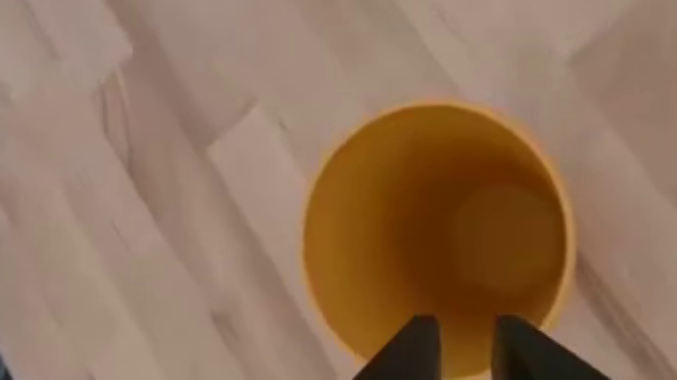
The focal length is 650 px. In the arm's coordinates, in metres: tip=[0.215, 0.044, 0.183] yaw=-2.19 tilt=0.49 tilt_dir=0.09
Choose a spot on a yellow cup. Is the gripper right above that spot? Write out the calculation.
Yellow cup: at (438, 236)
Going straight down, the gripper lands at: (581, 272)
Error right in the image ≈ -0.065 m
Error up in the image ≈ 0.017 m
Image right, in the arm's axes = (cos(yaw), sin(yaw)) = (cos(-2.19), sin(-2.19)) = (-0.580, -0.814)
Image up, in the arm's axes = (-sin(yaw), cos(yaw)) = (0.814, -0.580)
Move = error right × image right + error up × image up = -0.065 × (-0.580, -0.814) + 0.017 × (0.814, -0.580) = (0.052, 0.043) m
New position = tip + move = (0.215, 0.044) + (0.052, 0.043) = (0.267, 0.087) m
Length of the move = √(0.052² + 0.043²) = 0.067 m
Lined up (within 0.02 m)? 0.067 ≥ 0.02, so no
